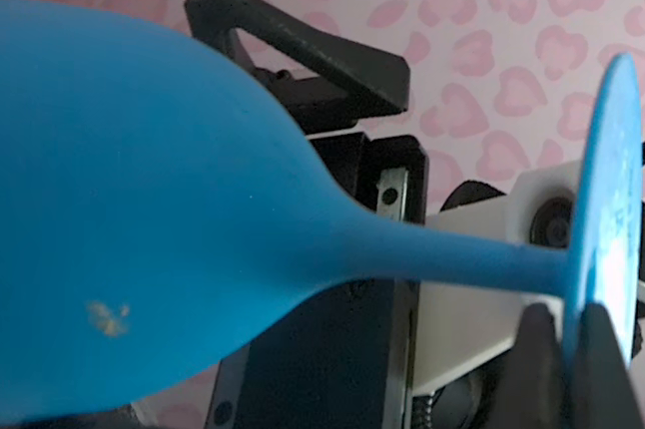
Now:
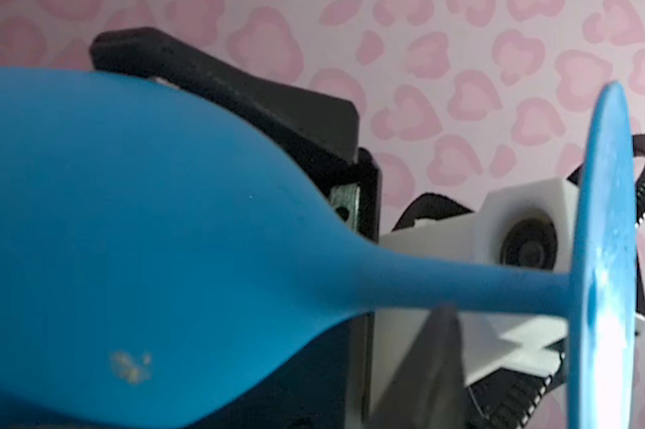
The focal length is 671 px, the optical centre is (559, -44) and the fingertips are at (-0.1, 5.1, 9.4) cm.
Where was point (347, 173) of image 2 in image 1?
[399, 157]
